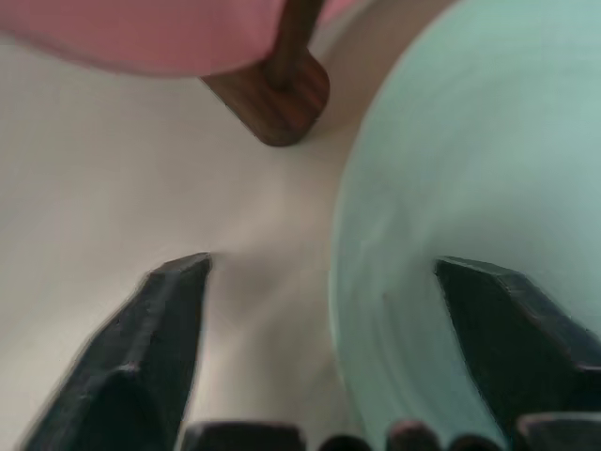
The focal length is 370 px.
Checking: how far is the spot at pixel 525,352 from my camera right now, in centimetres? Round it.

7 cm

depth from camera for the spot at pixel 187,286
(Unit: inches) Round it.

3 in

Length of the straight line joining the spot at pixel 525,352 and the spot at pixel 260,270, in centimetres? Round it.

7 cm

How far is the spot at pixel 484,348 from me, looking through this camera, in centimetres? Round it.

8 cm

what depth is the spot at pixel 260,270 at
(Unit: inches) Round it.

4 in

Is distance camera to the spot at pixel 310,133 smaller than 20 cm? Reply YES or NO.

YES

